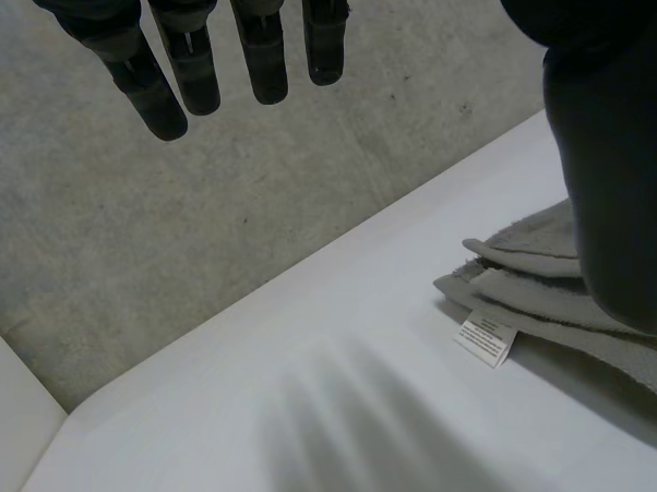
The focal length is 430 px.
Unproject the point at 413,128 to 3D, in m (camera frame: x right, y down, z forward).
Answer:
(0.141, -0.197, 0.711)

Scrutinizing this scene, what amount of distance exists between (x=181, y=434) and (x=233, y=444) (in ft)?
0.262

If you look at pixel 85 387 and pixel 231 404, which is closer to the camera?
pixel 231 404

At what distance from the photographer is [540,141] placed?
59.6 cm

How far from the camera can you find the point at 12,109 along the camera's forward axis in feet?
1.826

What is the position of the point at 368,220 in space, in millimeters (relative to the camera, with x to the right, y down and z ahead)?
(64, -41, 690)

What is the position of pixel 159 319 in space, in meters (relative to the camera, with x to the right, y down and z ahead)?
(-0.249, 0.108, 0.637)

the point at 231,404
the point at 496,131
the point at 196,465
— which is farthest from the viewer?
the point at 496,131

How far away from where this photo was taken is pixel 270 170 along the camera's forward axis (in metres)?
0.655

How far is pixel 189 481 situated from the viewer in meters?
0.302

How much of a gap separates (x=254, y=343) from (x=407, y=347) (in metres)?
0.212

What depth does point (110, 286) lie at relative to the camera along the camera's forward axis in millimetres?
614

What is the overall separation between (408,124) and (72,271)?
0.554m

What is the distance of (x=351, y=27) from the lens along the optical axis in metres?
0.662

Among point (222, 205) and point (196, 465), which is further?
point (222, 205)

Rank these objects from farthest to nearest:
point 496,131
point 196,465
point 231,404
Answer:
point 496,131 → point 231,404 → point 196,465

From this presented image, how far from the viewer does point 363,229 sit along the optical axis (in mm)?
660

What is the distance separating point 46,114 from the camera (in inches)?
22.33

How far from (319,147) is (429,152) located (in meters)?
0.194

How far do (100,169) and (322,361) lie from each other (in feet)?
1.435

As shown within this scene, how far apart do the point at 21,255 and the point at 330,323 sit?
1.478 feet

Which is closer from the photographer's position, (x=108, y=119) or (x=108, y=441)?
(x=108, y=441)

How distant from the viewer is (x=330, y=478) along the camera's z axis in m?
0.236
